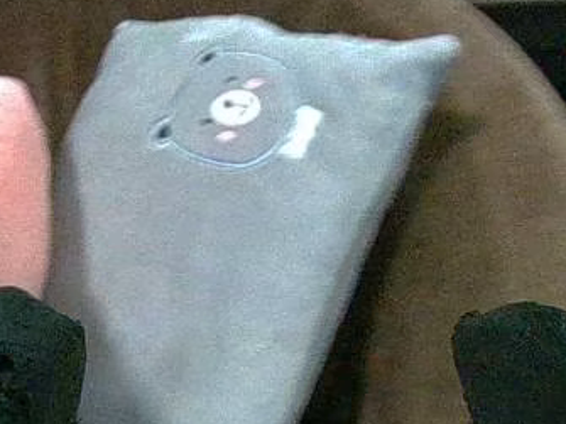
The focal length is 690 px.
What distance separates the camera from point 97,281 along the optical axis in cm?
41.2

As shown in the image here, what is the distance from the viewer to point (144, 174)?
1.356 feet

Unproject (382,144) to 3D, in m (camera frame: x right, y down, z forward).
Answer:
(0.056, -0.037, 0.400)

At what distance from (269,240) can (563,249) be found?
6.42 inches

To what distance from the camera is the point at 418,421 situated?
0.427 m

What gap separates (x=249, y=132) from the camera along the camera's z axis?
1.301ft

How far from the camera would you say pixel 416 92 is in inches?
15.92

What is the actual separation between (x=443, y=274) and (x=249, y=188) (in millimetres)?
130

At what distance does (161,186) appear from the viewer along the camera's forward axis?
406mm

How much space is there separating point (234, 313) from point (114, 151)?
0.434 ft

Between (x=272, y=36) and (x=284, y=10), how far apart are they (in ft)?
0.375

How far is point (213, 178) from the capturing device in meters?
0.396

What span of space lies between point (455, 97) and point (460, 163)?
4.7 centimetres

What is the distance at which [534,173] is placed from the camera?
42.6 cm

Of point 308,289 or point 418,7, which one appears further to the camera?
point 418,7

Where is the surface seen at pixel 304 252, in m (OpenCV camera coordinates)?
(0.012, 0.023, 0.391)

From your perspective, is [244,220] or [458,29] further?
[458,29]

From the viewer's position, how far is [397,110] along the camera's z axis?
40.2cm

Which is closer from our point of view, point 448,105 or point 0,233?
point 0,233

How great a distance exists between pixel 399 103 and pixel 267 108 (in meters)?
0.074

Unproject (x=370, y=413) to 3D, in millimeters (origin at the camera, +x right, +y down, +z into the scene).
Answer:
(59, 134, 458)
